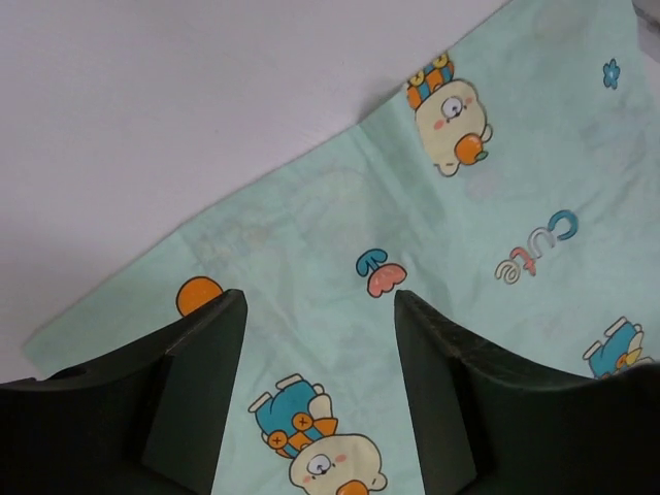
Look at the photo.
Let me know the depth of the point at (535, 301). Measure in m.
The point at (535, 301) sits about 0.342 meters away.

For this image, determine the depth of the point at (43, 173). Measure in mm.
Roughly 252 millimeters from the viewpoint.

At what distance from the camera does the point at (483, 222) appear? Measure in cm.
Depth: 32.7 centimeters.

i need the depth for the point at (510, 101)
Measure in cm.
It's about 32.7 centimeters away.

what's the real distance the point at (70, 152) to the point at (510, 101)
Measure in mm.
Roughly 326 millimeters.

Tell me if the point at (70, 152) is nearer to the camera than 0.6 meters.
Yes.

